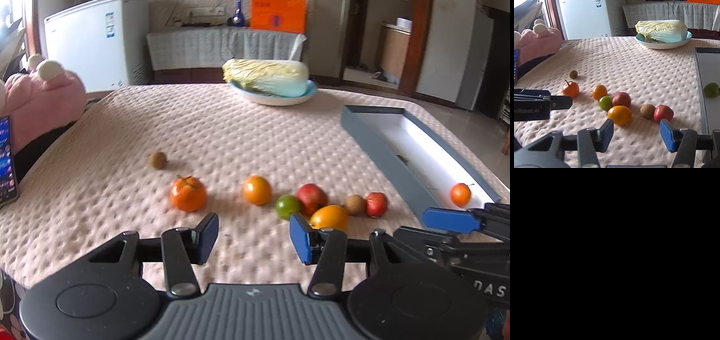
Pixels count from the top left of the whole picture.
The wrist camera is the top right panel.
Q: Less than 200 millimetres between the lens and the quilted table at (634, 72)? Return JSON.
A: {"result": false}
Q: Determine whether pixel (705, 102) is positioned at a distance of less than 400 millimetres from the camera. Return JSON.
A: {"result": true}
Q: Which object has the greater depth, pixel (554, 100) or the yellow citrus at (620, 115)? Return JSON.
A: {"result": "yellow citrus at (620, 115)"}
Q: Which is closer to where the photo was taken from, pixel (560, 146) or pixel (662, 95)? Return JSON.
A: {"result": "pixel (560, 146)"}
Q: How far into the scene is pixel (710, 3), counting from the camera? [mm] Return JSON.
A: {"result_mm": 1328}
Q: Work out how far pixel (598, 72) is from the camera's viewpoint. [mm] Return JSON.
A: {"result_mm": 434}
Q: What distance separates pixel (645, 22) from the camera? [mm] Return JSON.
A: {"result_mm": 552}
